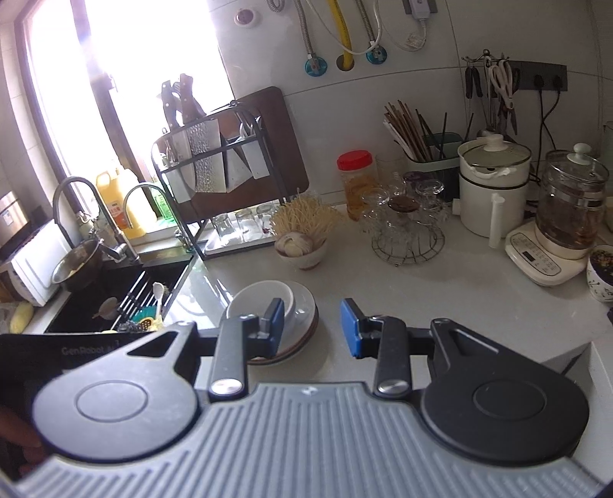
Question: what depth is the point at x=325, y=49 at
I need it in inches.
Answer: ~23.2 in.

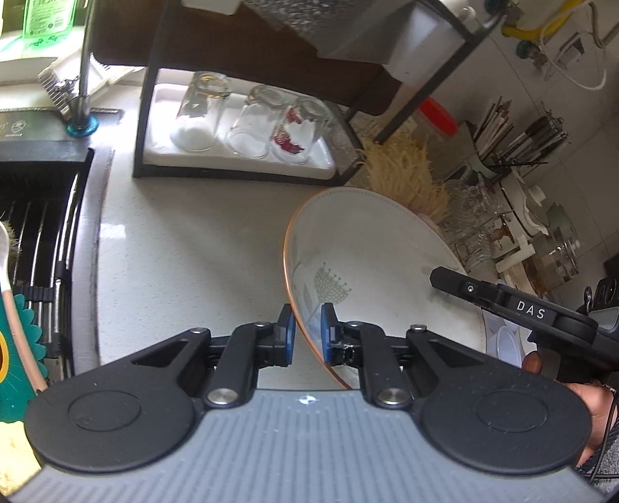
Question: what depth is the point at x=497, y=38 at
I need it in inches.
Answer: ~14.0 in.

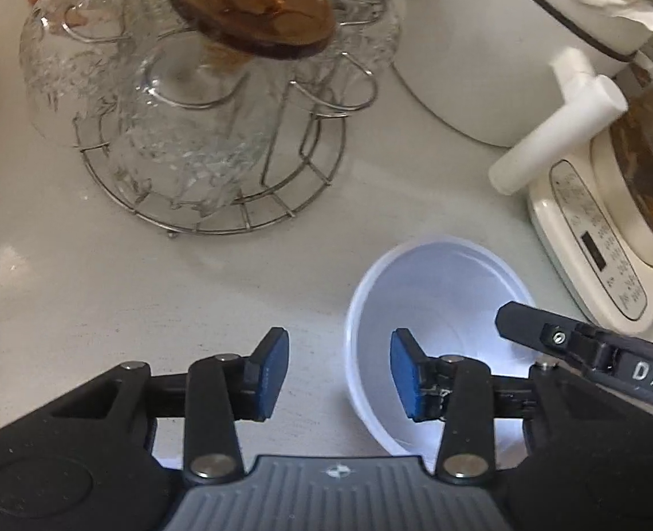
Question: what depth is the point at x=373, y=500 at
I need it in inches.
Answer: ~2.2 in.

